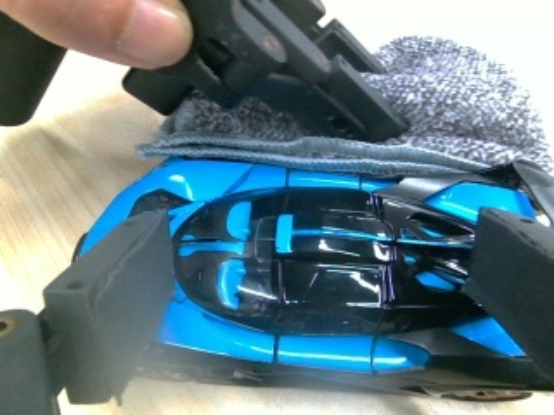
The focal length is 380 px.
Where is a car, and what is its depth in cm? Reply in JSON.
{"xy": [321, 256], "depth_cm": 9.7}
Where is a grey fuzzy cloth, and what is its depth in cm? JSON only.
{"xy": [459, 99], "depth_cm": 12.8}
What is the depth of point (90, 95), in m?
0.17
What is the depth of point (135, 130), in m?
0.16
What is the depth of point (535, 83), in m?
0.20
